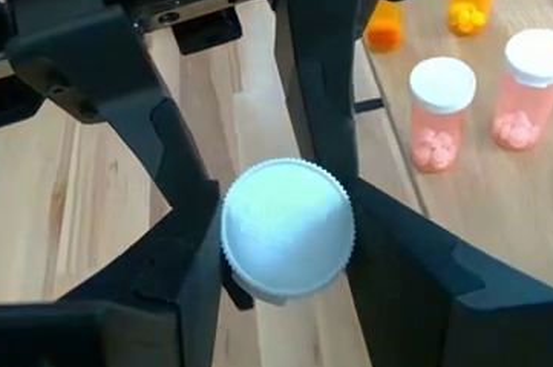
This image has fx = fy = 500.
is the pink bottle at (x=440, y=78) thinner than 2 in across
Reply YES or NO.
YES

